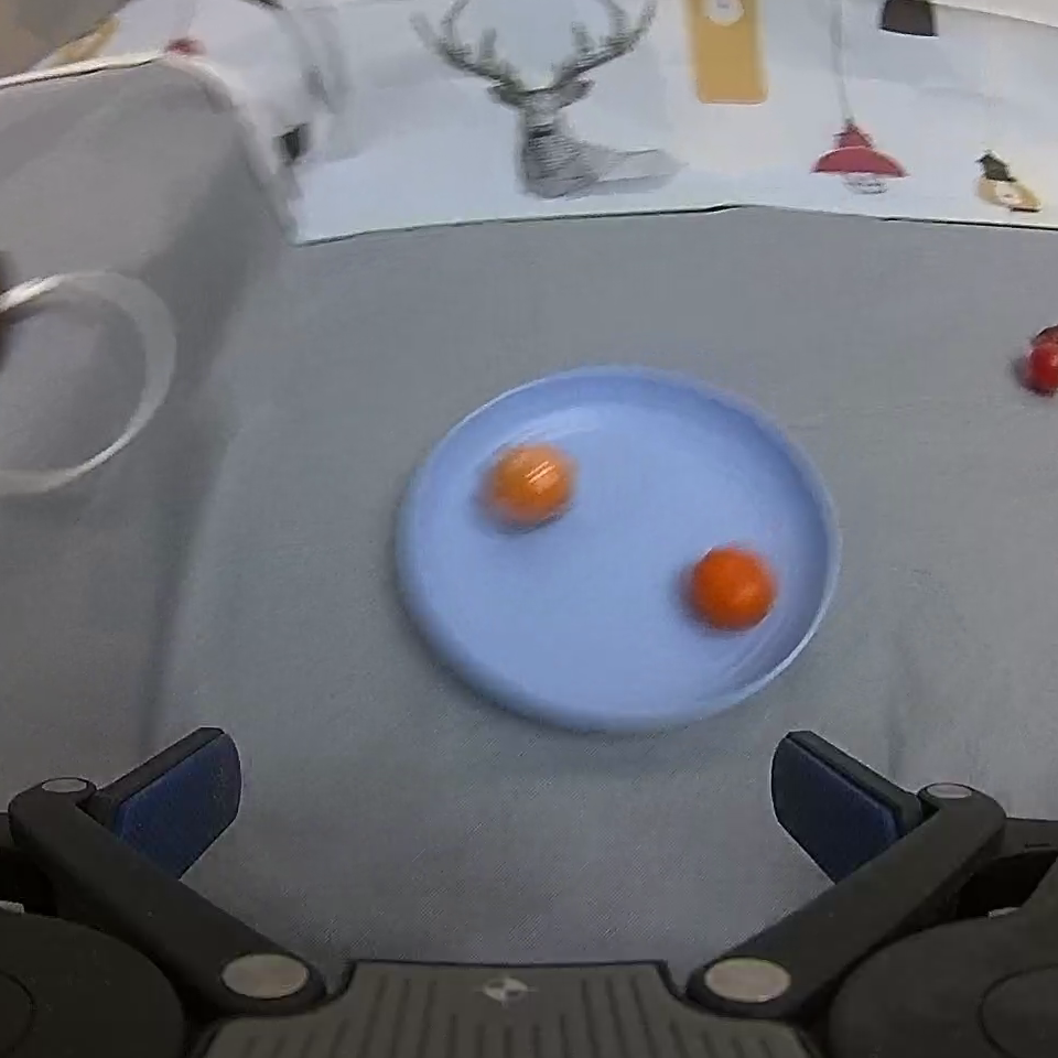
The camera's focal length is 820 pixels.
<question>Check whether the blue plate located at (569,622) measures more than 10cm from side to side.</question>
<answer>yes</answer>
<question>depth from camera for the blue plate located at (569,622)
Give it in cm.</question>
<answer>37.1</answer>
